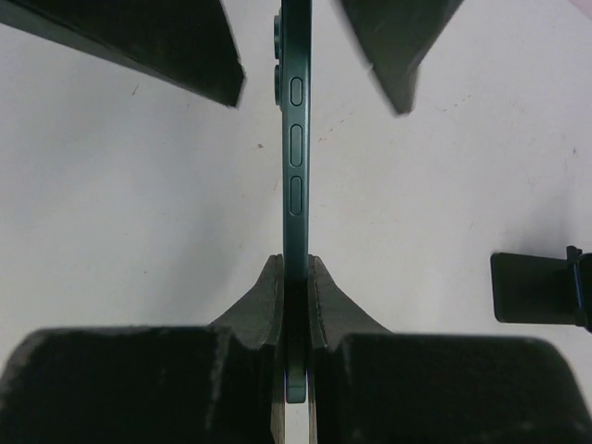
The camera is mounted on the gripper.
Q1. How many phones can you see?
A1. You can see one phone.

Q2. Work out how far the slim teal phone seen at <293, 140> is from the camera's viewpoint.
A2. 0.103 m.

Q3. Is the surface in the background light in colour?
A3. Yes, it's whitish.

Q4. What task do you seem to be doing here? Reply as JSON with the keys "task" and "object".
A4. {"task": "grasping or handling an object with the gripper", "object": "phone"}

